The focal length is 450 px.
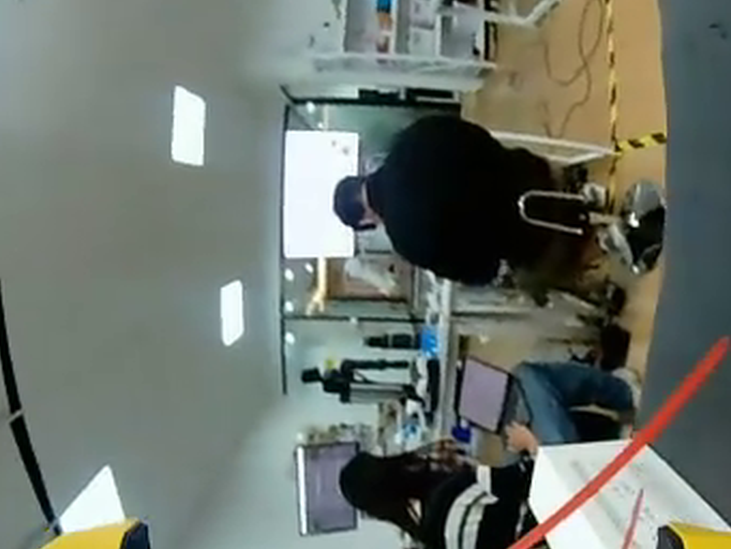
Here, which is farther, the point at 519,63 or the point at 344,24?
the point at 344,24

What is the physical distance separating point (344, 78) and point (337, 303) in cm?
282.8

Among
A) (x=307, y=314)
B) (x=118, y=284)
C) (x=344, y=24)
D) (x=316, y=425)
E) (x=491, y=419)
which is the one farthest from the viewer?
(x=307, y=314)

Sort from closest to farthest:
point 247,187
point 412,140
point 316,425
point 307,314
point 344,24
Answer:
1. point 412,140
2. point 344,24
3. point 247,187
4. point 316,425
5. point 307,314

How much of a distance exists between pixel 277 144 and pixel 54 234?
4.032m

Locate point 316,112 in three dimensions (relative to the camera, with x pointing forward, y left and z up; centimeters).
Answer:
(562.7, 66.1, 211.9)

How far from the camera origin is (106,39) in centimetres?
206.1

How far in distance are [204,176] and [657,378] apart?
3.947m

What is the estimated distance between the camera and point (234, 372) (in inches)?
182.02

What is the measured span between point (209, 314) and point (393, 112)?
11.239 ft

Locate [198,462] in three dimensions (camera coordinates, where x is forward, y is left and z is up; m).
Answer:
(3.598, 1.531, -1.619)

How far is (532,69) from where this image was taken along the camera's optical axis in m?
2.807

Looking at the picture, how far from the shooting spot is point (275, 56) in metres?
4.203

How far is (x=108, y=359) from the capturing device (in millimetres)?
2397

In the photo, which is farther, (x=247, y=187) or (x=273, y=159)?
(x=273, y=159)

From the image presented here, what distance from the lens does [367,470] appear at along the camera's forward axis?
1.225 metres

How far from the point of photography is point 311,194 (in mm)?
2142

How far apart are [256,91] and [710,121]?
5.090 meters

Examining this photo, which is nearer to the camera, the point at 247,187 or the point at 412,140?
the point at 412,140

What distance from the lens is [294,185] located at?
2116 millimetres

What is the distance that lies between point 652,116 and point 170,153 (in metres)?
3.073

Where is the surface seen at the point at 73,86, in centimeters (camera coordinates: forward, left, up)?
(187.8, 153.9, 103.9)

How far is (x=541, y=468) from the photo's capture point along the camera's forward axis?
0.332m
